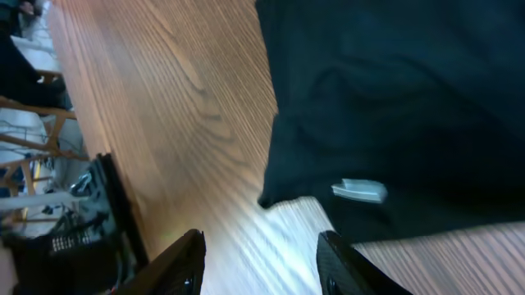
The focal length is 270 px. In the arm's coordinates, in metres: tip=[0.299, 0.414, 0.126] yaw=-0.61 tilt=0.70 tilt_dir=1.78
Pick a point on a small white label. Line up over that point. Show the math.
Small white label: at (358, 190)
Where the gripper would land: (348, 196)
Gap right in the picture ≈ 0.007 m
Gap up in the picture ≈ 0.005 m
Picture right, in the arm's axes = (cos(yaw), sin(yaw)) = (cos(-0.61), sin(-0.61)) = (0.820, -0.573)
Picture up, in the arm's axes = (-sin(yaw), cos(yaw)) = (0.573, 0.820)
Move = gap right · picture right + gap up · picture up = 0.007 · (0.820, -0.573) + 0.005 · (0.573, 0.820) = (0.009, 0.000) m
New position = tip + move = (0.299, 0.414) + (0.009, 0.000) = (0.308, 0.414) m
Distance to move = √(0.009² + 0.000²) = 0.009 m
Lined up already (within 0.02 m)? 0.009 < 0.02, so yes
